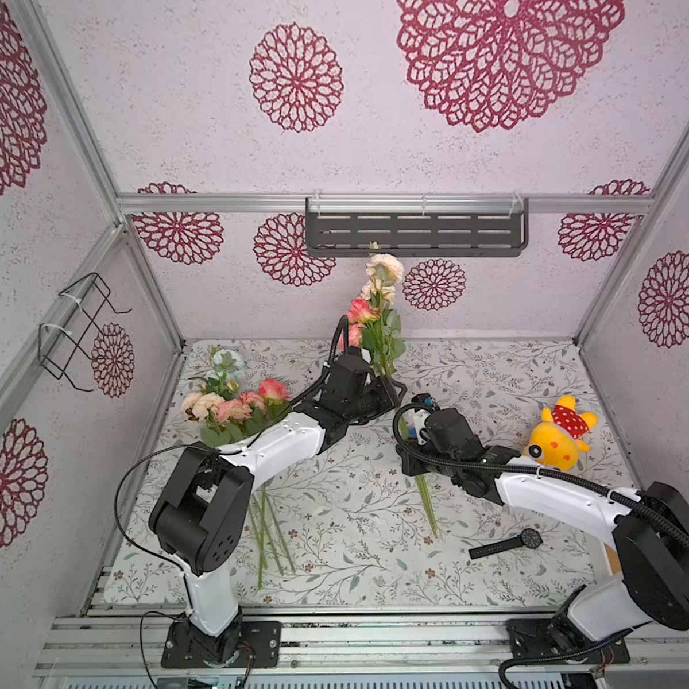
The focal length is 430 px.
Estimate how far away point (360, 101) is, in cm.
80.9
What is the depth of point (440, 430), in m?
0.684
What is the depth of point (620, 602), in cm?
54.2
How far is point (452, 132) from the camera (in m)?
0.851
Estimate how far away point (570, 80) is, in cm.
78.5
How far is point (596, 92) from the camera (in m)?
0.802
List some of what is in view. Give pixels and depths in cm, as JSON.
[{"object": "black wristwatch", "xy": [530, 538], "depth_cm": 87.3}]
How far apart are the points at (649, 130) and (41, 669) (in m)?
1.522
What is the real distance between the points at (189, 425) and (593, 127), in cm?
109.0
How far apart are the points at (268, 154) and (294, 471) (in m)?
0.682
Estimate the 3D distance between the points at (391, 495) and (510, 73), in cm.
84.9
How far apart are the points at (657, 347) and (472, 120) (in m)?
0.650
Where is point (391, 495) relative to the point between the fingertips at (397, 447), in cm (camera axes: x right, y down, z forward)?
-0.7, 11.3, 5.3
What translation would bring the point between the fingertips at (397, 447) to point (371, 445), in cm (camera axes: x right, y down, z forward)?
-4.9, 1.6, 13.9
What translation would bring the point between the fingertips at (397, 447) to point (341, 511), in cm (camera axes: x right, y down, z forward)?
-11.6, 14.2, 3.4
